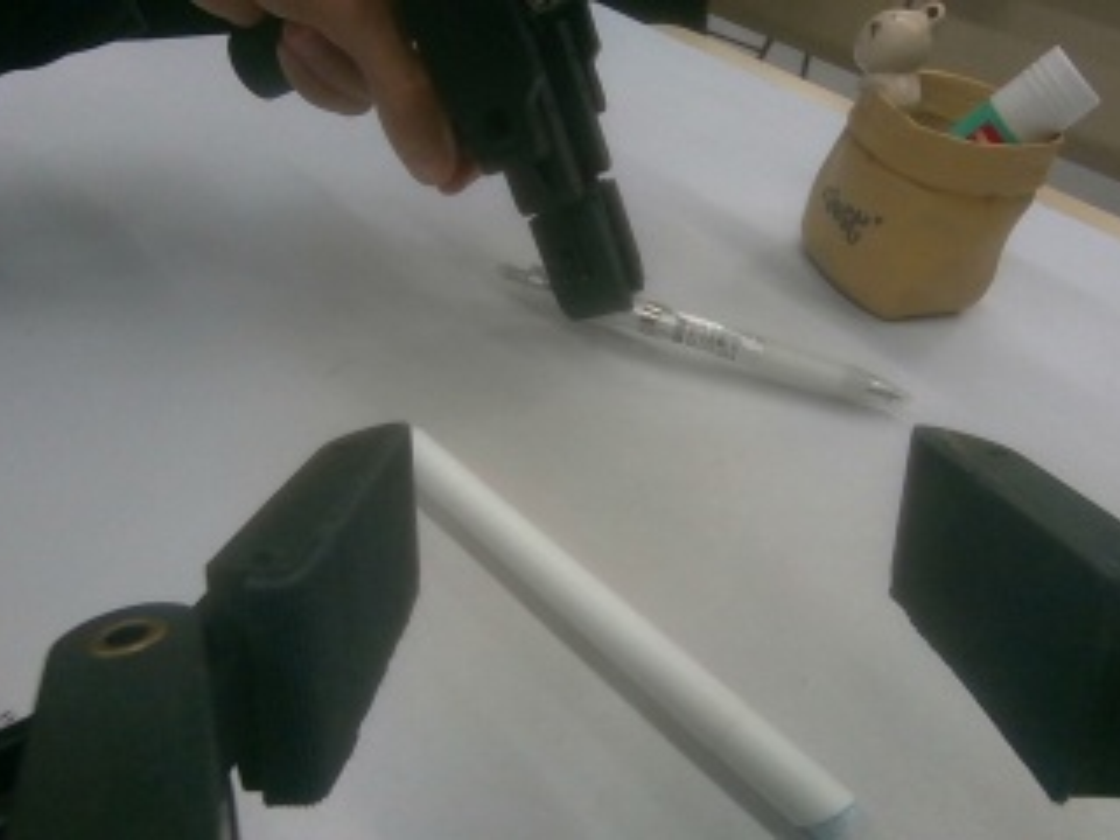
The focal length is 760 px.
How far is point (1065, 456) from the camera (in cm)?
26.6
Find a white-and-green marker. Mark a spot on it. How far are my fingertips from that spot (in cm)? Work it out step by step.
Where the fingertips would meet: pixel (647, 464), depth ~ 11.2 cm
White-and-green marker: pixel (1030, 96), depth ~ 26.7 cm
Ahead = object depth - fingertip depth = 26.7 - 11.2 = 15.5 cm
Right of the fingertips ~ 14.8 cm
Down from the fingertips ~ -12.1 cm
Straight-line distance = sqrt(ahead**2 + right**2 + down**2) = sqrt(15.5**2 + 14.8**2 + (-12.1)**2) = 24.6 cm
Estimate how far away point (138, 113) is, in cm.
36.9
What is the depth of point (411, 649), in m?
0.181
